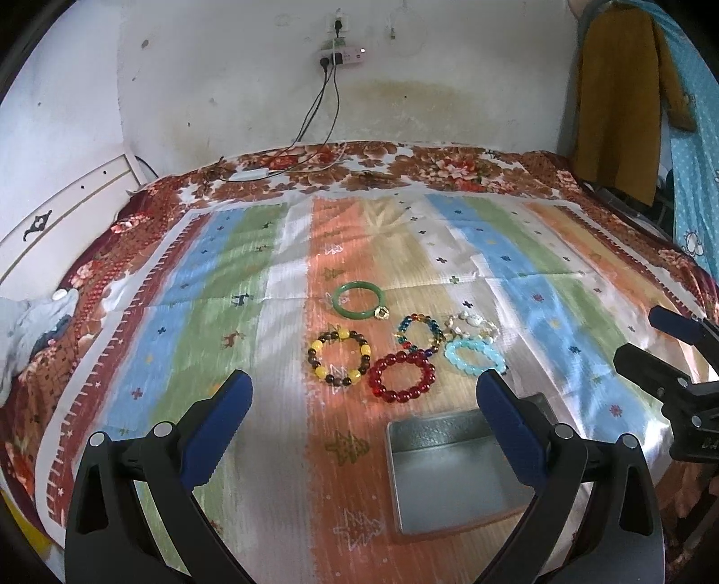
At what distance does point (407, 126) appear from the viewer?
0.963 m

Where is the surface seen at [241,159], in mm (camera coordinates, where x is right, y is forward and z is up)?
(-488, 921, 546)

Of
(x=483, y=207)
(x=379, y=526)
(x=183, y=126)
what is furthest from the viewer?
(x=183, y=126)

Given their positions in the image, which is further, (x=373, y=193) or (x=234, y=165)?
(x=234, y=165)

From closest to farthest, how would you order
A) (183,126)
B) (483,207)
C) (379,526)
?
1. (379,526)
2. (483,207)
3. (183,126)

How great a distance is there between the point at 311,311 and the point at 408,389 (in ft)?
0.571

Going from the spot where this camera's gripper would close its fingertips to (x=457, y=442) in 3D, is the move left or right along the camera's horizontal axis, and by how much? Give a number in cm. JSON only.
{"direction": "right", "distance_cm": 9.0}

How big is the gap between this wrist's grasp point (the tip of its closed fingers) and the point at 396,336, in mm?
224

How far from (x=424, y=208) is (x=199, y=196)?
2.395 feet

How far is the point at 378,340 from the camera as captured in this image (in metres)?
0.346

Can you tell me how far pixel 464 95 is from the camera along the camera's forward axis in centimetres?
87.6

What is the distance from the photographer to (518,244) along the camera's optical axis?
546 mm

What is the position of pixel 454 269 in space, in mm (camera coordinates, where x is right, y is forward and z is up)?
(154, 453, 46)

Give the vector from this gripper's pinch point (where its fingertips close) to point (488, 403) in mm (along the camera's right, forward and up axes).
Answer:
(50, -33, -8)

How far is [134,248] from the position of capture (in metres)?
0.540

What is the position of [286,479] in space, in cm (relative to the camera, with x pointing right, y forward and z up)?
(-7.0, 20.1, -16.4)

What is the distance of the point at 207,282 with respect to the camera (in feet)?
1.422

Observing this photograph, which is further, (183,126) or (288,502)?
(183,126)

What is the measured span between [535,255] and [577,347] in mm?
256

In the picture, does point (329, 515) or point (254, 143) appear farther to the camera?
point (254, 143)

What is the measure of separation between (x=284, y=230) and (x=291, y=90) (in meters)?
0.687

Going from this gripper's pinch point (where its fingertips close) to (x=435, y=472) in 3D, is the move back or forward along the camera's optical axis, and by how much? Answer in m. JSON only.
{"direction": "forward", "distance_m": 0.079}

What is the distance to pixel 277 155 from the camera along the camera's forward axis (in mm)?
931

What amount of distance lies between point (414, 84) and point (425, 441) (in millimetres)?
1159

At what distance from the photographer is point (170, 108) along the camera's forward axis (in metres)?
0.722

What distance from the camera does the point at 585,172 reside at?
845 millimetres

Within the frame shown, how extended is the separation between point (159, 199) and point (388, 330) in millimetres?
946
